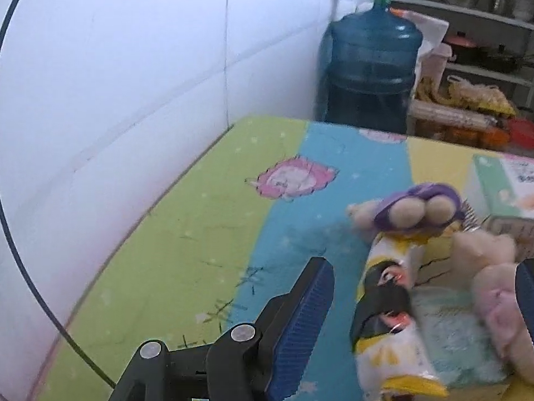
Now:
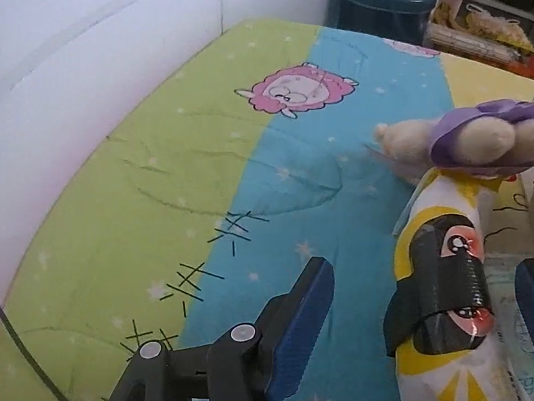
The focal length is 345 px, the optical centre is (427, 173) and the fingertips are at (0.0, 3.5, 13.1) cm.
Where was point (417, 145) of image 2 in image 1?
[367, 218]
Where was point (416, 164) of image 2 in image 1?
[370, 231]
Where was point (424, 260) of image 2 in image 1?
[370, 288]
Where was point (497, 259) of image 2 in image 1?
[427, 289]
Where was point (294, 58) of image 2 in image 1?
[289, 151]
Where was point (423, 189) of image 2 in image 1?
[374, 246]
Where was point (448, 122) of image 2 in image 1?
[387, 201]
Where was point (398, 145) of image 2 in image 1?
[357, 219]
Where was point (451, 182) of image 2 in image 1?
[391, 240]
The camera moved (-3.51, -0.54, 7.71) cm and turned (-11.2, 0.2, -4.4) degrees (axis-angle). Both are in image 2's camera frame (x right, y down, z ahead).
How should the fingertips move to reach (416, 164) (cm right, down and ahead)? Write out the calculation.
Same point in image 1: (370, 231)
Lens distortion: small
Corrected for the turn = (370, 231) rotated by (11.2, -0.2, 4.4) degrees = (368, 159)
Shift in x = 368 - 416 = -48 px
Pixels from centre = 368 - 427 = -59 px
Depth = (focal length * move right - pixels from centre * move ahead) / shift = (345 * (-3.51) - (-59) * 7.71) / (-48) = (-1210.95 - (-454.89)) / (-48) = -756.06 / (-48) = 15.8 cm
Right of the camera = (x - centre x) * depth / focal length = (416 - 427) * 15.8 / 345 = -0.5 cm
Down from the camera = (y - centre y) * depth / focal length = (164 - 173) * 15.8 / 345 = -0.4 cm
Offset = (right, down, depth) - fingertips = (-0.5, -0.4, 15.8) - (0.0, 3.5, 13.1) = (-0.5, -3.9, 2.7) cm
If I closed now, would that point be between the fingertips? no
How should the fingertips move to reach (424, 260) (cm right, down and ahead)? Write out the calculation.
Same point in image 1: (370, 288)
Lens distortion: small
Corrected for the turn = (370, 288) rotated by (11.2, -0.2, 4.4) degrees = (365, 212)
Shift in x = 365 - 424 = -59 px
Pixels from centre = 365 - 427 = -62 px
Depth = (focal length * move right - pixels from centre * move ahead) / shift = (345 * (-3.51) - (-62) * 7.71) / (-59) = (-1210.95 - (-478.02)) / (-59) = -732.93 / (-59) = 12.4 cm
Right of the camera = (x - centre x) * depth / focal length = (424 - 427) * 12.4 / 345 = -0.1 cm
Down from the camera = (y - centre y) * depth / focal length = (260 - 173) * 12.4 / 345 = 3.1 cm
Offset = (right, down, depth) - fingertips = (-0.1, 3.1, 12.4) - (0.0, 3.5, 13.1) = (-0.1, -0.4, -0.7) cm
If I closed now, would that point be between the fingertips? yes
